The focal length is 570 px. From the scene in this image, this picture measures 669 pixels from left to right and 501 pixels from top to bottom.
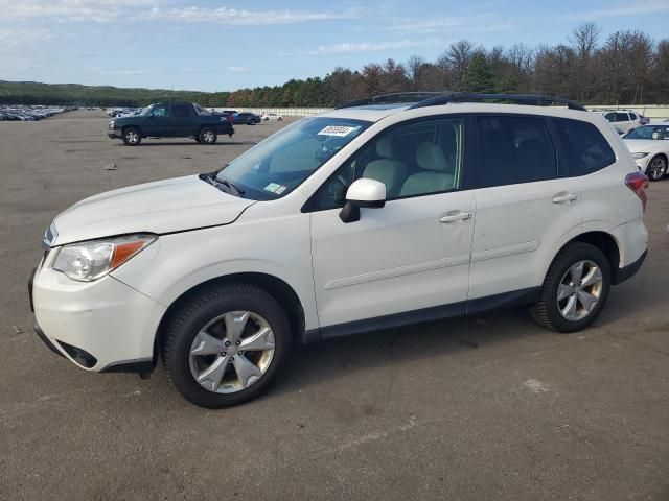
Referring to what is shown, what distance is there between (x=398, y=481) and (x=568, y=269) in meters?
2.43

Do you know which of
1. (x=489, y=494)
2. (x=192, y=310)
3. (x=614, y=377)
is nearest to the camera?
(x=489, y=494)

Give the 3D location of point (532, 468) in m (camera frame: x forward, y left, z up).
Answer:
(2.89, -1.01, -1.11)

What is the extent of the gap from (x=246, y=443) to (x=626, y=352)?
2948 millimetres

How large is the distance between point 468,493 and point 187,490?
53.1 inches

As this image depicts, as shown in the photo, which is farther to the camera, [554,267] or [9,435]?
[554,267]

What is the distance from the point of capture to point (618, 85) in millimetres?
64000

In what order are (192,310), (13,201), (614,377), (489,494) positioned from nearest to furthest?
(489,494)
(192,310)
(614,377)
(13,201)

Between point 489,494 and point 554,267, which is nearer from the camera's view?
point 489,494

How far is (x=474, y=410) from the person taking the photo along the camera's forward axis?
3.44 metres

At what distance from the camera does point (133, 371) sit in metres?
3.21

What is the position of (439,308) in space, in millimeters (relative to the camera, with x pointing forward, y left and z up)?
(3961, -732, -404)

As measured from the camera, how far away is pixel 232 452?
3.03 m

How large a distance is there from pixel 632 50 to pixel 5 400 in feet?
240

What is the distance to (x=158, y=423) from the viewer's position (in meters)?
3.29

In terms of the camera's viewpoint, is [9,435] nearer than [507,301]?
Yes

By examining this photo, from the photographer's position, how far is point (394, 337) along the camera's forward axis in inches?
179

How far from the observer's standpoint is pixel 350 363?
4.09 meters

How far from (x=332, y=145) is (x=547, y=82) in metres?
73.4

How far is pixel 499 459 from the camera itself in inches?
116

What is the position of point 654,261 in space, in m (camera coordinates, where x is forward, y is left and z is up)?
(6.78, -3.82, -0.13)

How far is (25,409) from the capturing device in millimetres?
3420

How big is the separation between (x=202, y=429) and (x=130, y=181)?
11225mm
